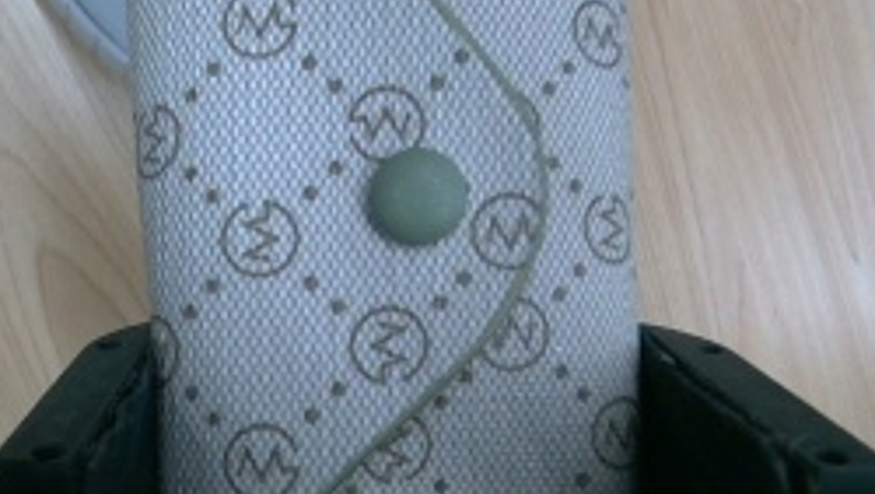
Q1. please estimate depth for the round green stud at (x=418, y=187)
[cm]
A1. Roughly 8.0 centimeters

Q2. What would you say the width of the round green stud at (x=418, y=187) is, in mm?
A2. Roughly 10 millimeters

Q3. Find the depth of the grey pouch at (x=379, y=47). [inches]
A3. Roughly 3.2 inches

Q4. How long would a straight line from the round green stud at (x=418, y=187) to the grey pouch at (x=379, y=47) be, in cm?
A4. Roughly 1.6 centimeters

